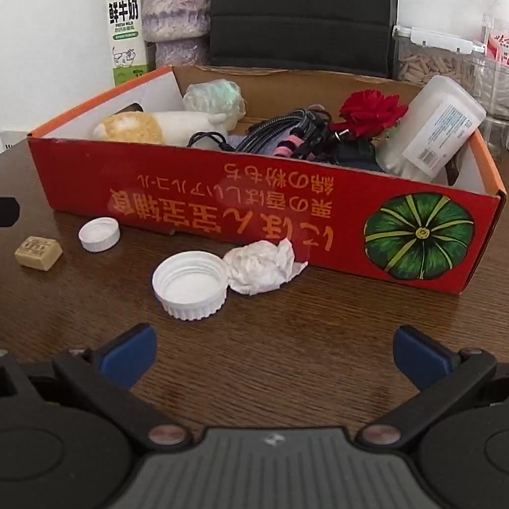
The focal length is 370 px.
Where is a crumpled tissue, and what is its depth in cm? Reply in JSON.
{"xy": [266, 267], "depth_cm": 19.7}
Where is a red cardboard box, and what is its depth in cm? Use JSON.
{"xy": [256, 206], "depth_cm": 20.3}
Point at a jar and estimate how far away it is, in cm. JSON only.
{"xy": [435, 59], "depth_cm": 37.6}
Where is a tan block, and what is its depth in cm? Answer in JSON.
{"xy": [38, 253], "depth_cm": 21.2}
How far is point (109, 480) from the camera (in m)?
0.041
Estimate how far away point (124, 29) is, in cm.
51.3
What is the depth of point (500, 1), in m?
0.345
